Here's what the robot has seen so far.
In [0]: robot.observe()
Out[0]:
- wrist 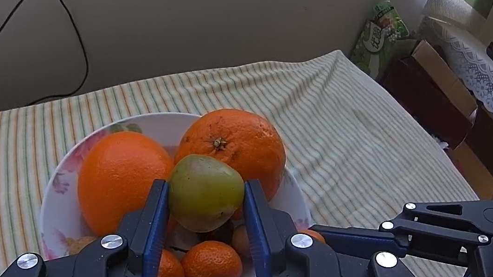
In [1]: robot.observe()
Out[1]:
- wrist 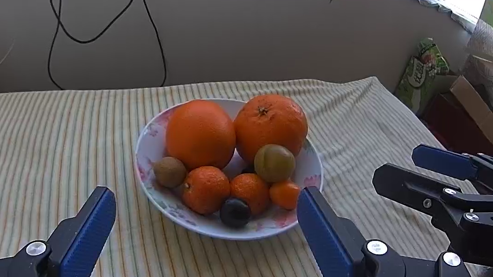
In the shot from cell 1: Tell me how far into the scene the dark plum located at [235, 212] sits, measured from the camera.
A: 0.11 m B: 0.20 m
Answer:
B: 0.20 m
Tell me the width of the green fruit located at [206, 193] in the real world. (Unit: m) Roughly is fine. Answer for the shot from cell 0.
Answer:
0.03 m
